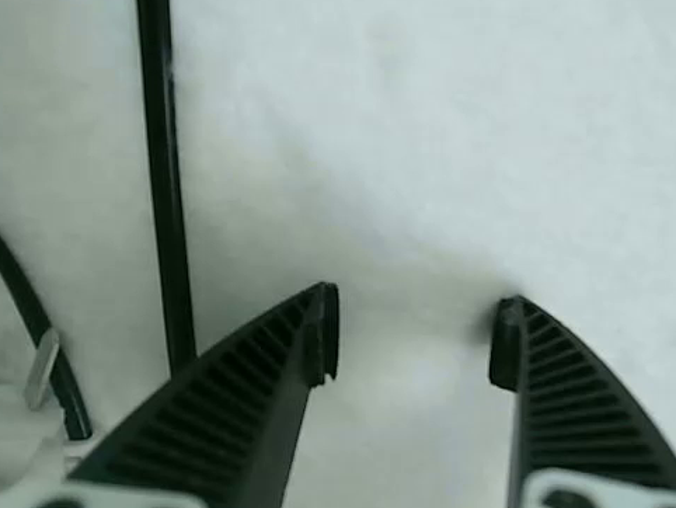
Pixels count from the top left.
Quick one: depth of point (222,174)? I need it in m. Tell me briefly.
Point (222,174) has a depth from the camera of 0.134 m.
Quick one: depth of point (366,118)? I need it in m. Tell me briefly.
Point (366,118) has a depth from the camera of 0.128 m.
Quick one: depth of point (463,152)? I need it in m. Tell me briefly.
Point (463,152) has a depth from the camera of 0.129 m.
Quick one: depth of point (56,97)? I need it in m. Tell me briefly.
Point (56,97) has a depth from the camera of 0.128 m.
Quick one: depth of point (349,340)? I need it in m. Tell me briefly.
Point (349,340) has a depth from the camera of 0.147 m.
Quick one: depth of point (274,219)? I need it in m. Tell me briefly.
Point (274,219) has a depth from the camera of 0.138 m.
